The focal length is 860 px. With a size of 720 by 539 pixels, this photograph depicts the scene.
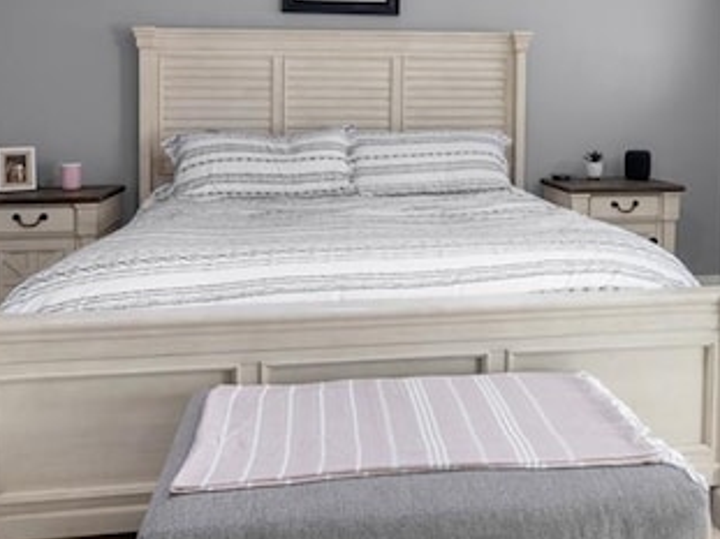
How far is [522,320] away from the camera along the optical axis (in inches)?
81.2

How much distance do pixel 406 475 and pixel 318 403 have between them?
359 mm

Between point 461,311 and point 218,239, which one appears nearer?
point 461,311

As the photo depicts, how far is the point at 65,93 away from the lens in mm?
4197

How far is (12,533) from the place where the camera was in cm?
201

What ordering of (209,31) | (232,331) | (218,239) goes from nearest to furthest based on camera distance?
(232,331)
(218,239)
(209,31)

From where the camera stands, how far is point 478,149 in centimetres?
382

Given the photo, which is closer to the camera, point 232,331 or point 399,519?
point 399,519

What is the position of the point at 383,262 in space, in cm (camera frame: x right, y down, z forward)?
(6, -2, 220)

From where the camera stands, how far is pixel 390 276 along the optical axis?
2165 millimetres

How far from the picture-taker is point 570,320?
2081 mm

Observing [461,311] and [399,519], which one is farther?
[461,311]

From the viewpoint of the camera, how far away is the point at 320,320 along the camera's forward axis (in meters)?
1.99

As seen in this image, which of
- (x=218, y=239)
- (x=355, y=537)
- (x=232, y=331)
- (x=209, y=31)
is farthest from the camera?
(x=209, y=31)

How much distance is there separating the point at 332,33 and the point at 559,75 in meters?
1.22

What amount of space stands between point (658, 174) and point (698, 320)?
269 centimetres

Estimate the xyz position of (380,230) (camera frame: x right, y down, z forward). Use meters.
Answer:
(0.06, -0.12, 2.57)

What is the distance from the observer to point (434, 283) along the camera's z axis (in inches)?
85.0

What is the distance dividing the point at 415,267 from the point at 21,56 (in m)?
2.83

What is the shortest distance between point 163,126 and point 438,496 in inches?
124

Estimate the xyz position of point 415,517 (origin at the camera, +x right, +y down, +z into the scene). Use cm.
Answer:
(9, 38, 135)

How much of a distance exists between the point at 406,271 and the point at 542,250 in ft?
1.25

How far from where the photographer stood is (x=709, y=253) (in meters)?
4.70
